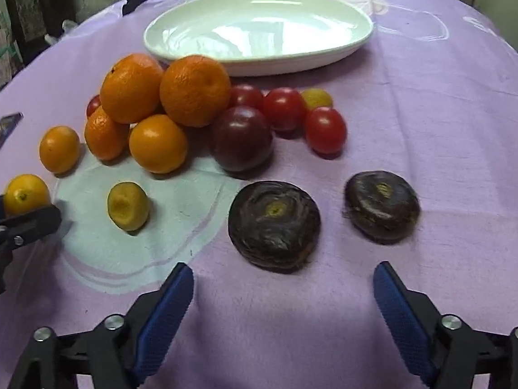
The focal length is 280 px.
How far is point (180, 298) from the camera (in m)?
0.10
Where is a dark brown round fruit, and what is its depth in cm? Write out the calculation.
Position in the image: (241, 136)
Edges: (230, 108), (250, 169)
Size in the image = √((250 - 230)² + (169 - 108)²) = 64 px
Physical size ≈ 3.6 cm
Distance from the camera = focal length · physical size / size in the image = 280 · 3.6 / 64 = 15.8 cm
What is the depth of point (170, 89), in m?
0.14
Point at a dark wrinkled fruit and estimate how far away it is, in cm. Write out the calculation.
Position in the image: (273, 220)
Edges: (229, 214), (318, 236)
Size in the image = √((318 - 229)² + (236 - 214)²) = 92 px
Physical size ≈ 4.3 cm
Distance from the camera = focal length · physical size / size in the image = 280 · 4.3 / 92 = 13.1 cm
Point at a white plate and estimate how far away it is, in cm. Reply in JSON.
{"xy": [261, 32], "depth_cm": 28.8}
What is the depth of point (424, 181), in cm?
15.9
